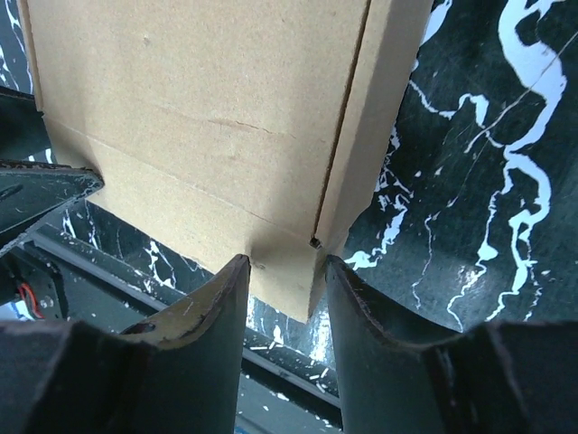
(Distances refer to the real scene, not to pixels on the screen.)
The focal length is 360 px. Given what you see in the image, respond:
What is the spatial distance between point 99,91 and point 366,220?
0.454ft

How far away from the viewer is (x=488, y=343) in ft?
0.114

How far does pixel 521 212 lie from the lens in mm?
135

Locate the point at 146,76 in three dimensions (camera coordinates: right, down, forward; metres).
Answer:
(-0.059, -0.059, 0.143)

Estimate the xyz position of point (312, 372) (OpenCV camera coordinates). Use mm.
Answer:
(14, 105, 245)

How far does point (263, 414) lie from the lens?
26.1cm

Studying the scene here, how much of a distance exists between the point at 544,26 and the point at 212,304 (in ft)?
0.447

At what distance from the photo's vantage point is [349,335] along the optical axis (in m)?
0.093

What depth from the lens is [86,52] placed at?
15.8cm

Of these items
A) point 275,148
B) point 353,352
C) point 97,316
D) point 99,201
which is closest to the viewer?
point 353,352

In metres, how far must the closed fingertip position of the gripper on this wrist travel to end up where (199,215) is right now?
0.046

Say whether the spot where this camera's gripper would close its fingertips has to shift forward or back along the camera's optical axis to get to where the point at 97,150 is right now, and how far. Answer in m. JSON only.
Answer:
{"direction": "forward", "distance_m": 0.032}

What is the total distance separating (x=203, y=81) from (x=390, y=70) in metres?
0.066

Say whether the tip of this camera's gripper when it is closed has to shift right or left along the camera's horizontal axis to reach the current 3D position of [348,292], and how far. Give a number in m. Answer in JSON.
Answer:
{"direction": "right", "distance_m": 0.018}

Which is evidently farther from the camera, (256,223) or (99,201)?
(99,201)

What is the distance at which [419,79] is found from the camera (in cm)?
13.9

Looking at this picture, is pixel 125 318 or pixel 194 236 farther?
pixel 125 318

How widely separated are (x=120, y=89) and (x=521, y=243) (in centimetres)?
18.0

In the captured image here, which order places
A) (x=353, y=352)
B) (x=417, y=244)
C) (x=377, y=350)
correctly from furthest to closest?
(x=417, y=244) > (x=353, y=352) > (x=377, y=350)

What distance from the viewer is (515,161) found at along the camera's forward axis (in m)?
0.131

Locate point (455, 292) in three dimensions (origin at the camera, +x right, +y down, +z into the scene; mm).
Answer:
(74, 32, 159)

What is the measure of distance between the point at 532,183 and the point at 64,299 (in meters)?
0.426

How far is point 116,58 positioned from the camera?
0.489 ft

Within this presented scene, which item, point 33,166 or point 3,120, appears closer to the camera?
point 33,166

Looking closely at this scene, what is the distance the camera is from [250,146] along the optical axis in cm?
12.7

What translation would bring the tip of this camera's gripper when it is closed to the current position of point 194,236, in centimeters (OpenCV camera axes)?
(-4.4, -1.2, 1.5)

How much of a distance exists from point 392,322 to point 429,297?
97 mm
